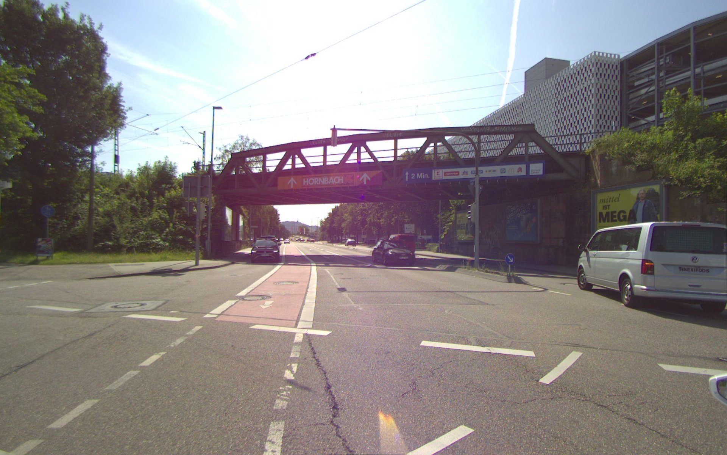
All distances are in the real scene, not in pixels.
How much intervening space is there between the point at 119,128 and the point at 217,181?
8179mm

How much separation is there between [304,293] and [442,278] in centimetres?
609

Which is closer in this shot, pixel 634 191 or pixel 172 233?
pixel 634 191

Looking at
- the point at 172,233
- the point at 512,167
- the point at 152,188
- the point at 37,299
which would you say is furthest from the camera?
the point at 152,188

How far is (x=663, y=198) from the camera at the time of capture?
1647 cm

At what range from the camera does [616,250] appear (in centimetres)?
937

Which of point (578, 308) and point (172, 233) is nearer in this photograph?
point (578, 308)

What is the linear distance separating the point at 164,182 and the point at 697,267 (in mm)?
33885

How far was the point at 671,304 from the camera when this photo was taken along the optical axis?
9.04 metres

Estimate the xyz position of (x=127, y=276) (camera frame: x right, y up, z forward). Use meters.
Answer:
(-8.91, -1.66, 13.90)

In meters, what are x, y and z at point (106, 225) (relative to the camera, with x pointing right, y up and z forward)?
(-17.17, 0.33, 24.62)

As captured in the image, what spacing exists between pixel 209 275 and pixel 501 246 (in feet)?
71.4

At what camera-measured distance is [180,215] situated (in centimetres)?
2770

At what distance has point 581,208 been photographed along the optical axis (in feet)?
69.1

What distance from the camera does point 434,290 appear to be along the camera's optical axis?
10.8 metres

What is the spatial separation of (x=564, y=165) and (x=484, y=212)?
925cm

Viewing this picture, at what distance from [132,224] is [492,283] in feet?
79.4

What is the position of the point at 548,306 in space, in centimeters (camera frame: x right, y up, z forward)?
(415, -167, 852)

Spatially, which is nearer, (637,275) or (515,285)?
(637,275)

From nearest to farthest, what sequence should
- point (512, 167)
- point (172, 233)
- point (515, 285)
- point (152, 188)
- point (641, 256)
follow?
point (641, 256)
point (515, 285)
point (512, 167)
point (172, 233)
point (152, 188)

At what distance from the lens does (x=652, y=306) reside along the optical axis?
28.7 ft

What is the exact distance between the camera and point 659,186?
16.4 metres

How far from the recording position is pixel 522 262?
2287 centimetres
